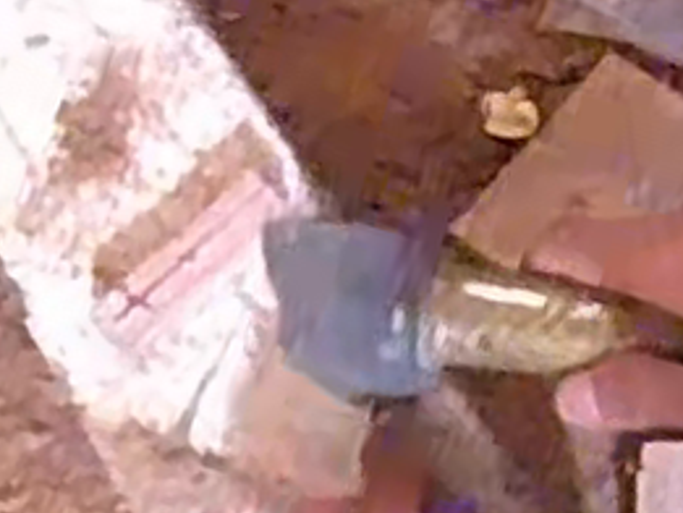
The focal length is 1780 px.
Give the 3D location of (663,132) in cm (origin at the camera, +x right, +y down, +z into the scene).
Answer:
(12.3, -4.8, 67.8)

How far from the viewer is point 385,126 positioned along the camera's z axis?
0.70 meters

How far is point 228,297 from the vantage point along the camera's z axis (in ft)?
2.06

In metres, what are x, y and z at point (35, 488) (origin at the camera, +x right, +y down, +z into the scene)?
(-0.115, 0.086, 0.674)

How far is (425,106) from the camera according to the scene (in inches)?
27.74

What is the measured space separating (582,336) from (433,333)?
0.143 feet

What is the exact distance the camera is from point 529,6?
2.345 ft

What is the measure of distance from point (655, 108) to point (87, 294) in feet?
0.75

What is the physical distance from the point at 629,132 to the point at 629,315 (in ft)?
0.61

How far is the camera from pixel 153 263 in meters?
0.63

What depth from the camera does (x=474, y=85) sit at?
704mm

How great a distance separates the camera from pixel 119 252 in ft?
2.09

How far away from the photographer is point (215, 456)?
0.61m

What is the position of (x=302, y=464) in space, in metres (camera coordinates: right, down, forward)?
(-0.013, 0.070, 0.609)

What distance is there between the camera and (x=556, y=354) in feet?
1.71
